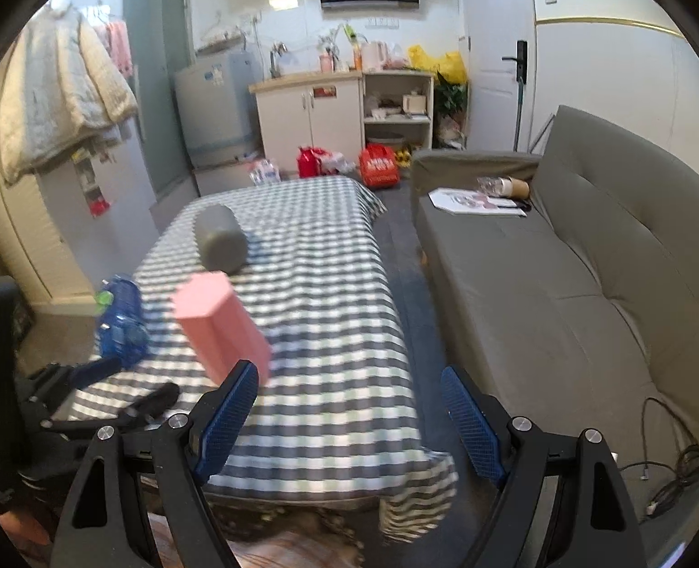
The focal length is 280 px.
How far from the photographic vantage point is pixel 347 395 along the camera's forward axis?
21.8 centimetres

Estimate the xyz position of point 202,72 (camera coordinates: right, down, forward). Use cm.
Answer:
(-97.1, -140.1, 125.3)

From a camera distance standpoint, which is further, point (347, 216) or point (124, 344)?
point (347, 216)

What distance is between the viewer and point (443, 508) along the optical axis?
0.656 ft

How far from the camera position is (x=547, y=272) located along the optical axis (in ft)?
2.03

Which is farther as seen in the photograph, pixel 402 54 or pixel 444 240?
pixel 402 54

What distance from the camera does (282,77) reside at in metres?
1.70

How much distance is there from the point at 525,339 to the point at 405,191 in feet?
4.84

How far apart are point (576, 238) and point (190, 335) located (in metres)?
0.99

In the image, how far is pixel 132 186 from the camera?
1145 mm

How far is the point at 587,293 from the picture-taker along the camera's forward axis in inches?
21.54

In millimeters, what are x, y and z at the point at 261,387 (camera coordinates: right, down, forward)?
(-79, 92, 229)

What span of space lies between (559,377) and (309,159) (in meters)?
1.56

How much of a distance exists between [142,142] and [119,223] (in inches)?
22.21

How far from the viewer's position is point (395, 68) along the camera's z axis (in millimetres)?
1500

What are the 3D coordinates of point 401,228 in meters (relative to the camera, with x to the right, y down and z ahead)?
(0.266, -0.285, 1.412)

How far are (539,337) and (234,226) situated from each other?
588 mm

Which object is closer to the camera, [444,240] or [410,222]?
[444,240]

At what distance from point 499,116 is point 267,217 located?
1567 millimetres

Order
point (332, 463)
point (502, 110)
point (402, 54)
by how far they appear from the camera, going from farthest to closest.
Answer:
point (402, 54), point (502, 110), point (332, 463)

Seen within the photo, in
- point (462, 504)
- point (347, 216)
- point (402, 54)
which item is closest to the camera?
point (347, 216)

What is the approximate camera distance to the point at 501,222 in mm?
816

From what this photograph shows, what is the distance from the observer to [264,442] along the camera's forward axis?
0.622 feet
